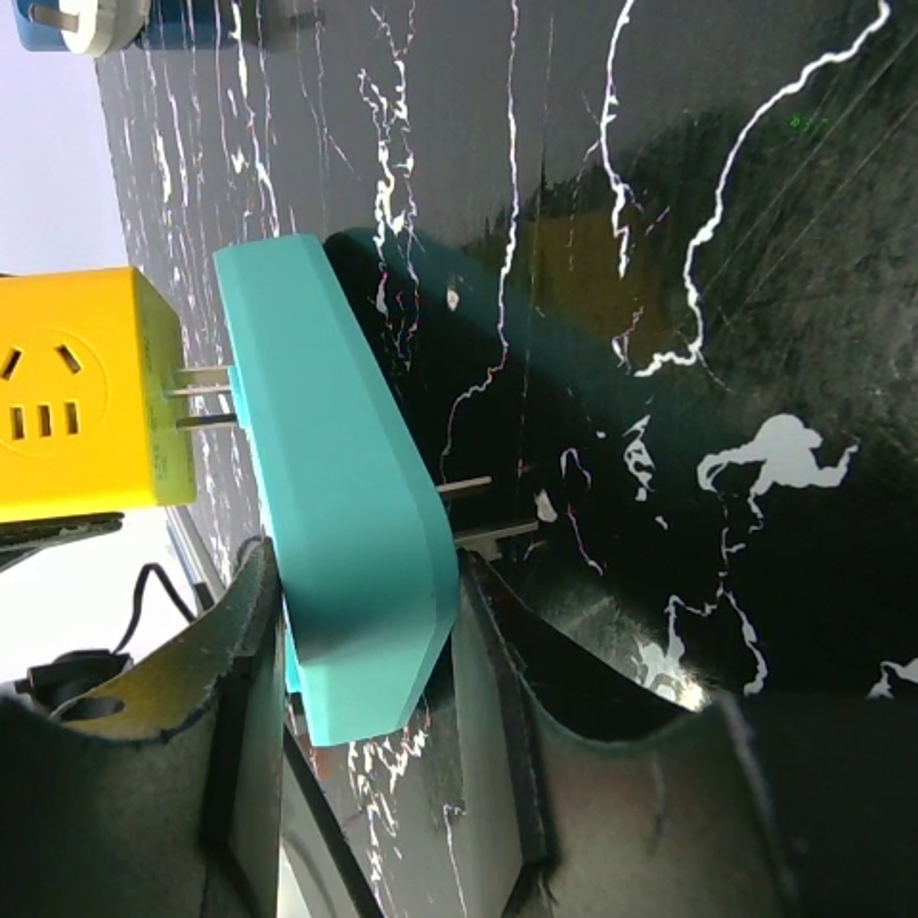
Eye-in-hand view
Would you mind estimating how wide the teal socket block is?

30 mm

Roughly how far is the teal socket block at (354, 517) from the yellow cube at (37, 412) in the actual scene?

93 mm

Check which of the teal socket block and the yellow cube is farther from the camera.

the yellow cube

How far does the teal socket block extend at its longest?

137 mm

